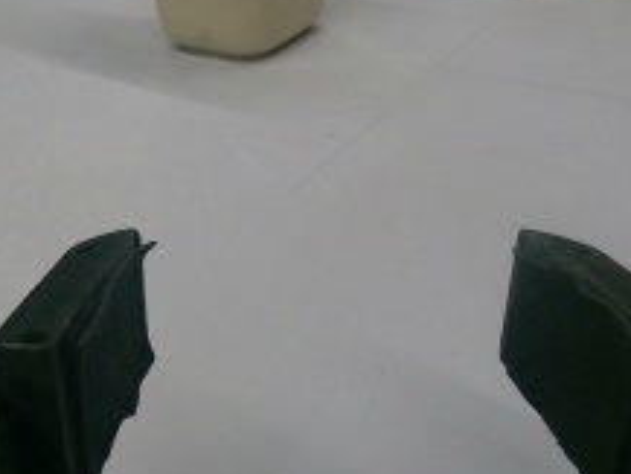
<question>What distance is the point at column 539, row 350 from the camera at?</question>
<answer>10 centimetres.</answer>
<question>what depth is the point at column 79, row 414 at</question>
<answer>7 centimetres.</answer>
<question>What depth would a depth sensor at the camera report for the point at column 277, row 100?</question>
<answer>31 centimetres.</answer>
